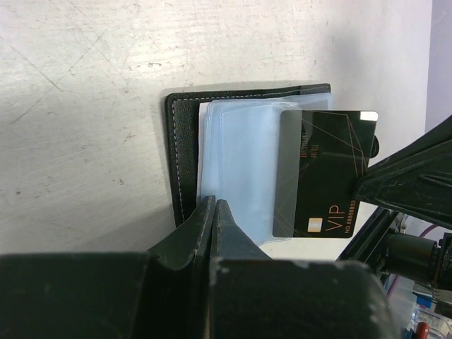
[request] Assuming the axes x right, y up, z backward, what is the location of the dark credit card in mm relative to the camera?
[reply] [59, 16, -162]
